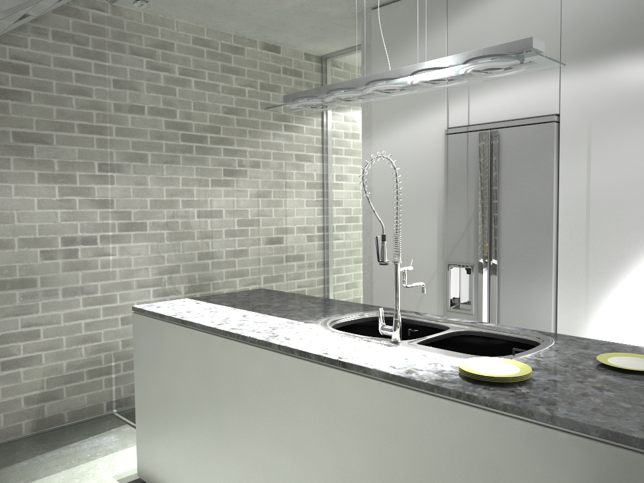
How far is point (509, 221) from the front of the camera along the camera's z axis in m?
3.43

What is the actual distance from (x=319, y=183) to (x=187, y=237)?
5.11 feet

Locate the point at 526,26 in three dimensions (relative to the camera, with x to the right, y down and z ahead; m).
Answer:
(1.22, -1.29, 3.34)

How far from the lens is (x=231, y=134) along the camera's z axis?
4.78 m

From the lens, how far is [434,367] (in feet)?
5.96

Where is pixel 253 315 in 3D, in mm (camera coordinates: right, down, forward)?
(-336, 363, 2743)

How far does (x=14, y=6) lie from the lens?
9.06ft

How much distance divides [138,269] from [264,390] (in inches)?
92.7

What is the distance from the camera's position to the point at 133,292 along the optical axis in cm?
422

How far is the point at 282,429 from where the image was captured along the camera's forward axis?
2.17 metres

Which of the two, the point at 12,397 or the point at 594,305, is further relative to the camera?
the point at 12,397

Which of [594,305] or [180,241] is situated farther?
[180,241]

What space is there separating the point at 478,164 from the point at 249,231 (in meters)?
2.19

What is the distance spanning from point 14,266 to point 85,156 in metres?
0.88

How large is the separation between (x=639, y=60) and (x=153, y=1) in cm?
317

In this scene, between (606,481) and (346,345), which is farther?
(346,345)

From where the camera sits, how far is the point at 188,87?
4.48m

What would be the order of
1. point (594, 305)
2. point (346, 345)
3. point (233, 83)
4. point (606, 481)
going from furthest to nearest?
1. point (233, 83)
2. point (594, 305)
3. point (346, 345)
4. point (606, 481)

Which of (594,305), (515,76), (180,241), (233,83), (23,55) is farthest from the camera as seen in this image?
(233,83)

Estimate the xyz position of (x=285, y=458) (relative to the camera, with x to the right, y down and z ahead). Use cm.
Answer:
(-14, 84, 216)

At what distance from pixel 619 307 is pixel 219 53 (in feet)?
11.6

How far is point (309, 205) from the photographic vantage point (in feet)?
17.9

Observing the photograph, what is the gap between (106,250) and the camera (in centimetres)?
407
